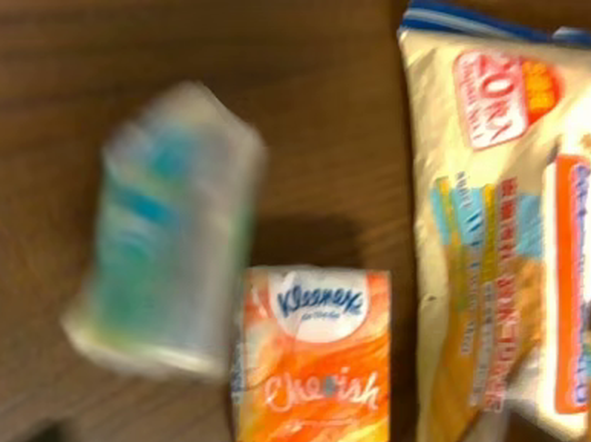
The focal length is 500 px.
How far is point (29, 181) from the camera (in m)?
0.17
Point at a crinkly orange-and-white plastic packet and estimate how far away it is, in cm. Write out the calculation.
Location: (313, 351)
Edges: (233, 376), (388, 376)
Apparent size = 388 - 233 = 155 px
True size: about 5.4 cm
Depth = focal length * true size / apparent size = 500 * 5.4 / 155 = 17.4 cm
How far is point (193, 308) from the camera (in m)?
0.16
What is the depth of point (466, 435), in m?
0.17
